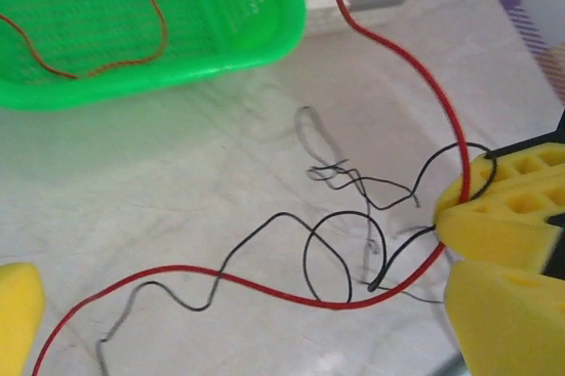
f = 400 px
(1) What advance is still needed to bring the fingertips level with the green basket seen at (255, 7)?
[1] 0.614 metres
[2] 0.303 metres
Solution: [2] 0.303 metres
(2) How far to the side of the end effector does the green basket seen at (255, 7) lie in meters?
Solution: right 0.014 metres
